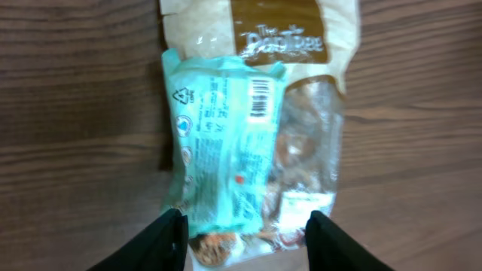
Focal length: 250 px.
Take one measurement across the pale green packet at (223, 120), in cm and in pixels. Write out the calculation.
True span ≈ 12.1 cm
Edge pixels: (223, 57), (223, 231)
Span in pixels = 231 - 57 = 174 px
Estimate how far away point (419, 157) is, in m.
0.265
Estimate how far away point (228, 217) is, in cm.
17.3
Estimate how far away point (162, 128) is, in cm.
19.2
